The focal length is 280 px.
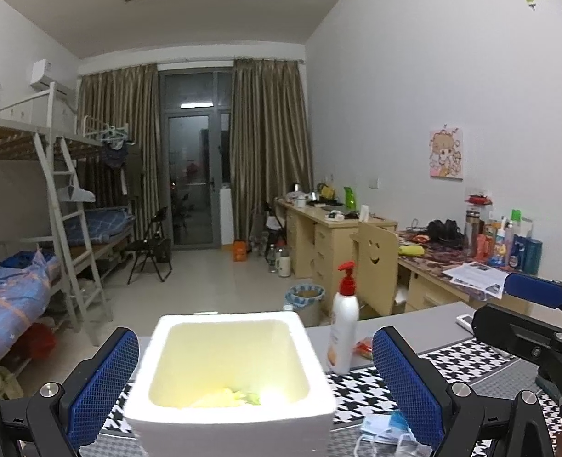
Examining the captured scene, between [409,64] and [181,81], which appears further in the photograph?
[181,81]

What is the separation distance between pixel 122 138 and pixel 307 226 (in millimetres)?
2146

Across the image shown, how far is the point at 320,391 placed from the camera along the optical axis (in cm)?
20.6

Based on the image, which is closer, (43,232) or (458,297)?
(458,297)

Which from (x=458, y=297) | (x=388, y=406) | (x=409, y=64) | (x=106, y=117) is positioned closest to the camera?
(x=388, y=406)

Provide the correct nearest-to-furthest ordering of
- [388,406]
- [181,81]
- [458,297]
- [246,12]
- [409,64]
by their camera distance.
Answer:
[388,406] < [458,297] < [409,64] < [246,12] < [181,81]

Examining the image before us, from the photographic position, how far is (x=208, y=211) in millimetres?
3897

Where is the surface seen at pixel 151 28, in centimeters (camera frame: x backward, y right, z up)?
(-268.8, -157.1, 262.9)

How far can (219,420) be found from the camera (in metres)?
0.17

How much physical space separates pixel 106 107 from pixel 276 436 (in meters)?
4.23

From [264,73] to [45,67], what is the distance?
2.86m

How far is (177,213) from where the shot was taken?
3807 millimetres

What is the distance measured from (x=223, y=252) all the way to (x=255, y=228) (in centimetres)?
59.9

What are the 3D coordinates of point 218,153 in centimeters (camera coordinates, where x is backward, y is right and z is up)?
(-378.1, -84.6, 105.3)

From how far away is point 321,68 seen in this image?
10.419 ft

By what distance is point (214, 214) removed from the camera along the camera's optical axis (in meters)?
3.90

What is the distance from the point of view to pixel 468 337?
1.693 ft

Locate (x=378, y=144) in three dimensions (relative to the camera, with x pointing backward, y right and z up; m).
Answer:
(-2.213, 0.825, 0.706)

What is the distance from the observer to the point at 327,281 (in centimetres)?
205.4

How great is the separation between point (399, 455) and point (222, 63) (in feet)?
14.03

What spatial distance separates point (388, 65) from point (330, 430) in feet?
7.81

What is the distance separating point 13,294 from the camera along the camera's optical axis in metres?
0.84

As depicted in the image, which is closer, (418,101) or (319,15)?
(418,101)
